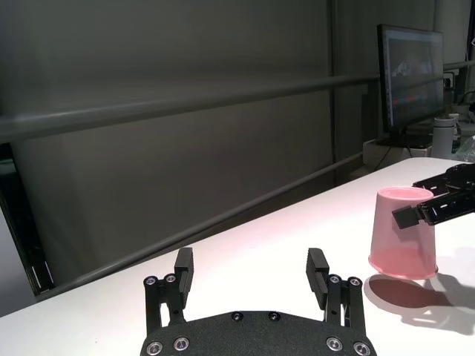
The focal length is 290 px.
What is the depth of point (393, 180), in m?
0.68
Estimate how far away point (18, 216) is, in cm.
73.0
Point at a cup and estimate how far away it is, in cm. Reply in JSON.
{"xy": [403, 254], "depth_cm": 29.2}
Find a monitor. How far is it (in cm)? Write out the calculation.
Position in the image: (411, 66)
Edge pixels: (409, 29), (412, 123)
Span in pixels = √((412 - 409)² + (123 - 29)²) = 94 px
Physical span ≈ 36.0 cm
Distance from the camera = focal length × physical span / span in pixels = 290 × 36.0 / 94 = 111.1 cm
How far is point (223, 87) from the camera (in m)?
1.05
